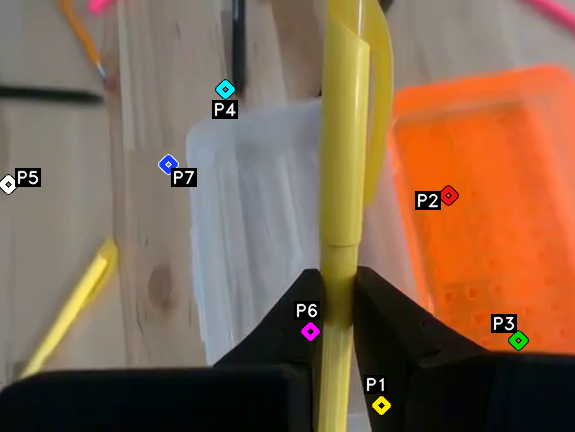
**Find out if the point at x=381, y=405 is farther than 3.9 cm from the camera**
yes

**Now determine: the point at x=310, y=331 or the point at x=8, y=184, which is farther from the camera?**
the point at x=8, y=184

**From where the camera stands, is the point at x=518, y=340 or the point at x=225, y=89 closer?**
the point at x=518, y=340

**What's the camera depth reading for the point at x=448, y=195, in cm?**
~27.2 cm

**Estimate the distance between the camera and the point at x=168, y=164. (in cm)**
~30.0 cm

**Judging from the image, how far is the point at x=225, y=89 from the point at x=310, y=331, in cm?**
~27.6 cm

